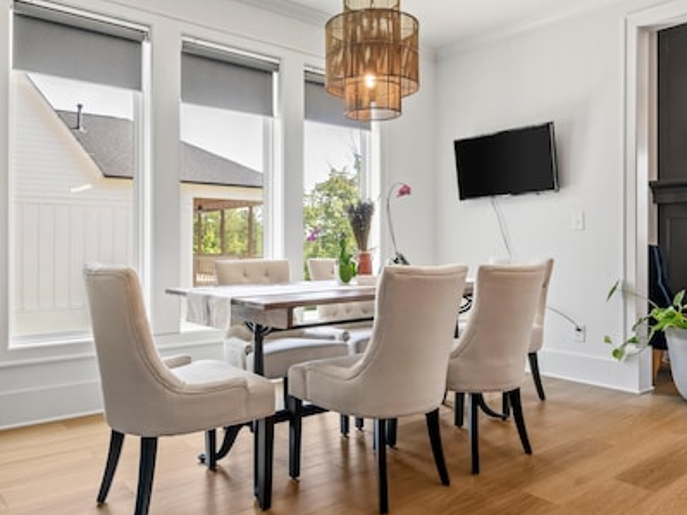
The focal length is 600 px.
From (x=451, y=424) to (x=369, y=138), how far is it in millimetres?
2618

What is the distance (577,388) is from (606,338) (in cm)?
40

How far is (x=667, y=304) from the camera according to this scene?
422 centimetres

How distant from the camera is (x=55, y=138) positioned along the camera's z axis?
3535 mm

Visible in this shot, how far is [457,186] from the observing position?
521 centimetres

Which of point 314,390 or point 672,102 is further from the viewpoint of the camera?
point 672,102

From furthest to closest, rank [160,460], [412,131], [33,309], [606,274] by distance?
[412,131] > [606,274] > [33,309] > [160,460]

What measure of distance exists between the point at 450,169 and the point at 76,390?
3.43 m

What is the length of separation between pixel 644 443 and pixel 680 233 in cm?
234

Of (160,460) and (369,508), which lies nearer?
(369,508)

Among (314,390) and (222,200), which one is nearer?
(314,390)

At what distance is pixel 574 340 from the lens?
4375 millimetres

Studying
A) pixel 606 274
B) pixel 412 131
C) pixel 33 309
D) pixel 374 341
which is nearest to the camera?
pixel 374 341

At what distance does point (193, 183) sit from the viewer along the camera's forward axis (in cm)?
402

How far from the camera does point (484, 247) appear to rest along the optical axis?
5.02m

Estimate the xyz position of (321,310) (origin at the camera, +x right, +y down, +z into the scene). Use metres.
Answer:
(-0.10, 0.24, 2.74)

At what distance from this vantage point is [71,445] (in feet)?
9.87

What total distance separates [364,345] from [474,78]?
9.31 feet

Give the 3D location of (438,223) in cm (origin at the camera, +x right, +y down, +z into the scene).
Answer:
(86, -32, 540)

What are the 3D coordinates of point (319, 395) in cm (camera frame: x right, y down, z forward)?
(-9, 54, 239)

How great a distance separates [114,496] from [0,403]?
1.25 m

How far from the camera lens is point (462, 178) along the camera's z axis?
505cm

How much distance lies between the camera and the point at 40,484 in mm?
2517
